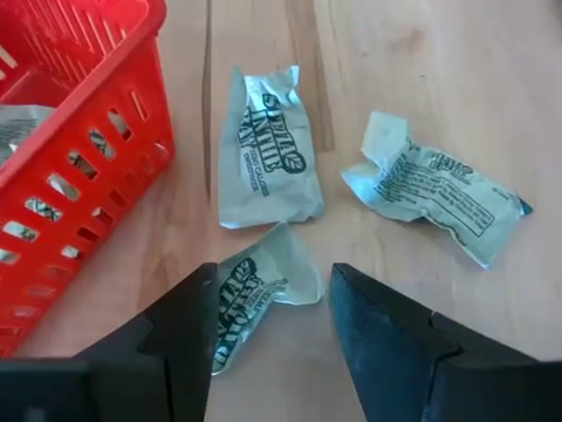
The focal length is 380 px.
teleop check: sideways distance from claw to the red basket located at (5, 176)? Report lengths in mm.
left: 56mm
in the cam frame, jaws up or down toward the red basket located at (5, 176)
up
